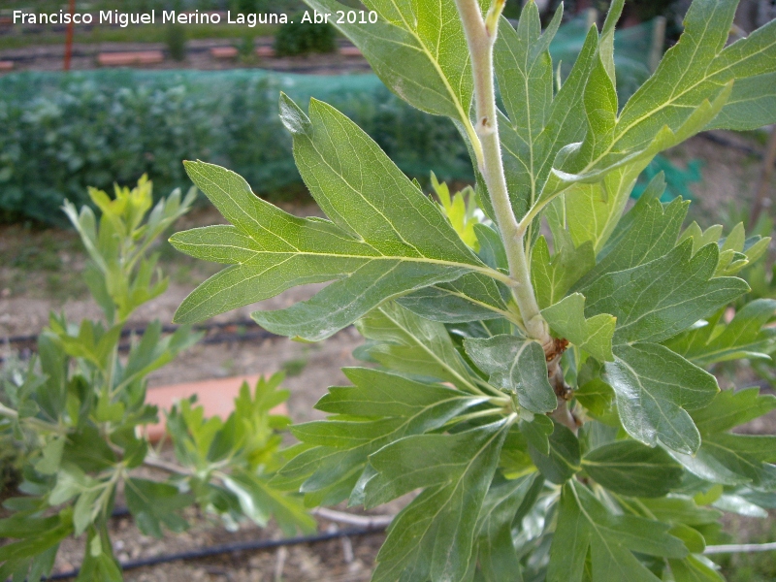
What's the straight distance from the twig @ (354, 518) over to the brick @ (206, 398)? Roughly is fine.
About 0.3 metres apart.
